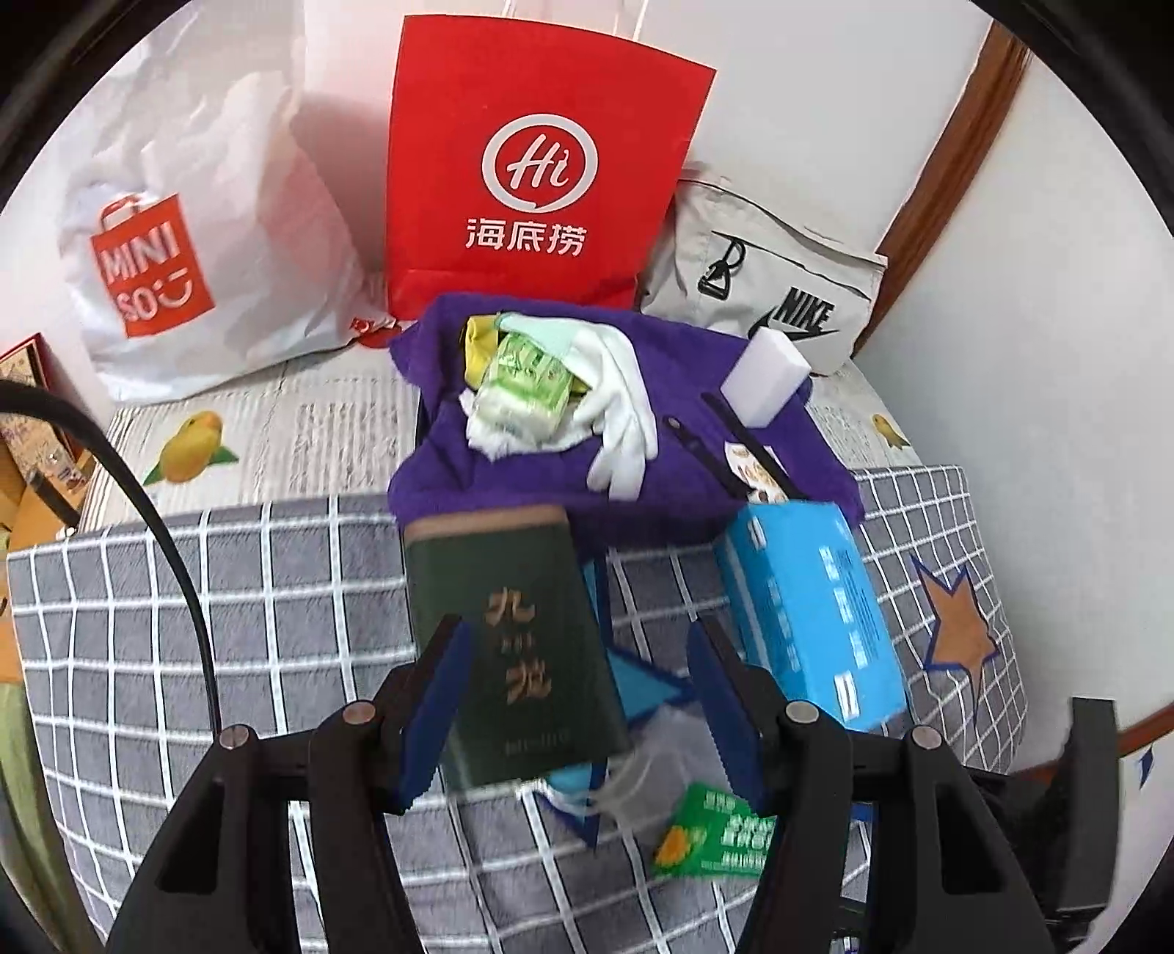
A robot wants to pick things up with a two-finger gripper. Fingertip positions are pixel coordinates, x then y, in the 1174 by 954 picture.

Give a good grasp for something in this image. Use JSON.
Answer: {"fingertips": [[564, 384], [613, 343]]}

